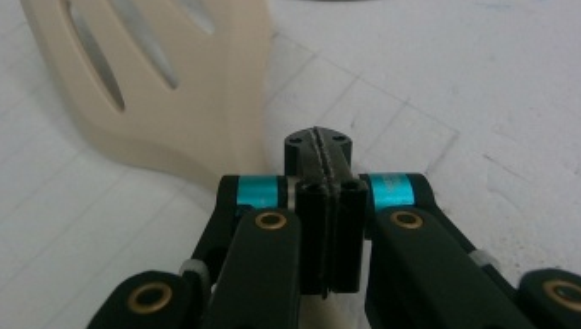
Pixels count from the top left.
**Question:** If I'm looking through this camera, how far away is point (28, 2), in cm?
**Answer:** Roughly 12.6 cm from the viewpoint.

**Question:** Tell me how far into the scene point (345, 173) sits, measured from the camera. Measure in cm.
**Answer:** Maybe 7.8 cm.

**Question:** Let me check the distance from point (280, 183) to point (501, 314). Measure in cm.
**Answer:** Somewhere around 4.3 cm.

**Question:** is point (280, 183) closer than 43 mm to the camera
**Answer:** No

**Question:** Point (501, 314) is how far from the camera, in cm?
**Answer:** Maybe 4.8 cm.

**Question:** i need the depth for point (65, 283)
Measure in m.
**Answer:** It's about 0.106 m away.

